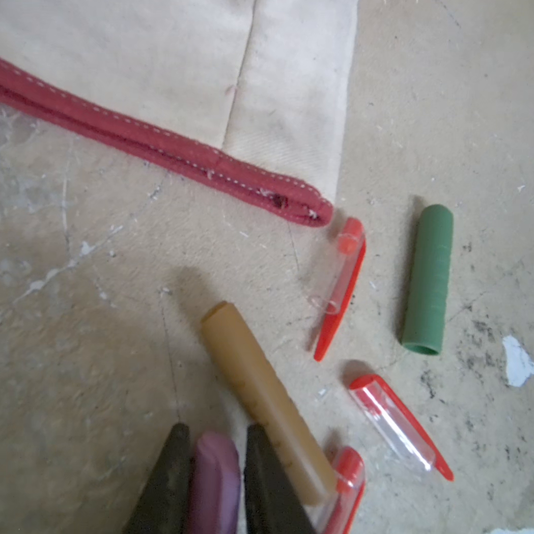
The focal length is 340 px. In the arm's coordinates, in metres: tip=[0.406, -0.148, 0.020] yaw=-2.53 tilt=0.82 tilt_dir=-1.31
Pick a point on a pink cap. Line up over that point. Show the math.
Pink cap: at (215, 492)
Going straight down, the gripper lands at: (217, 446)
Gap right in the picture ≈ -0.005 m
Gap up in the picture ≈ -0.007 m
Picture right, in the arm's axes = (cos(yaw), sin(yaw)) = (cos(-2.53), sin(-2.53)) = (-0.819, -0.574)
Picture up, in the arm's axes = (-sin(yaw), cos(yaw)) = (0.574, -0.819)
Move = gap right × picture right + gap up × picture up = -0.005 × (-0.819, -0.574) + (-0.007) × (0.574, -0.819) = (0.000, 0.009) m
Goal = tip + move = (0.406, -0.148) + (0.000, 0.009) = (0.406, -0.139) m
Distance to move = √(0.000² + 0.009²) = 0.009 m
Lined up already (within 0.02 m)? 0.009 < 0.02, so yes
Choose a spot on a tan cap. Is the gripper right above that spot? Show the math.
Tan cap: at (263, 400)
Going straight down, the gripper lands at: (217, 446)
Gap right in the picture ≈ 0.011 m
Gap up in the picture ≈ 0.012 m
Picture right, in the arm's axes = (cos(yaw), sin(yaw)) = (cos(-2.53), sin(-2.53)) = (-0.819, -0.574)
Picture up, in the arm's axes = (-sin(yaw), cos(yaw)) = (0.574, -0.819)
Move = gap right × picture right + gap up × picture up = 0.011 × (-0.819, -0.574) + 0.012 × (0.574, -0.819) = (-0.002, -0.016) m
Goal = tip + move = (0.406, -0.148) + (-0.002, -0.016) = (0.404, -0.164) m
Distance to move = √((-0.002)² + (-0.016)²) = 0.016 m
Lined up (within 0.02 m)? 0.016 < 0.02, so yes
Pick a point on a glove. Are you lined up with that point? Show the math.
Glove: at (153, 56)
Going straight down, the gripper lands at: (217, 446)
Gap right in the picture ≈ -0.024 m
Gap up in the picture ≈ 0.111 m
Picture right, in the arm's axes = (cos(yaw), sin(yaw)) = (cos(-2.53), sin(-2.53)) = (-0.819, -0.574)
Picture up, in the arm's axes = (-sin(yaw), cos(yaw)) = (0.574, -0.819)
Move = gap right × picture right + gap up × picture up = -0.024 × (-0.819, -0.574) + 0.111 × (0.574, -0.819) = (0.083, -0.077) m
Goal = tip + move = (0.406, -0.148) + (0.083, -0.077) = (0.489, -0.225) m
Distance to move = √(0.083² + (-0.077)²) = 0.113 m
Lined up (within 0.02 m)? 0.113 ≥ 0.02, so no
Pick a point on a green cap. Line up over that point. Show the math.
Green cap: at (428, 278)
Going straight down, the gripper lands at: (217, 446)
Gap right in the picture ≈ 0.086 m
Gap up in the picture ≈ 0.050 m
Picture right, in the arm's axes = (cos(yaw), sin(yaw)) = (cos(-2.53), sin(-2.53)) = (-0.819, -0.574)
Picture up, in the arm's axes = (-sin(yaw), cos(yaw)) = (0.574, -0.819)
Move = gap right × picture right + gap up × picture up = 0.086 × (-0.819, -0.574) + 0.050 × (0.574, -0.819) = (-0.042, -0.090) m
Goal = tip + move = (0.406, -0.148) + (-0.042, -0.090) = (0.364, -0.238) m
Distance to move = √((-0.042)² + (-0.090)²) = 0.099 m
Lined up already (within 0.02 m)? 0.099 ≥ 0.02, so no
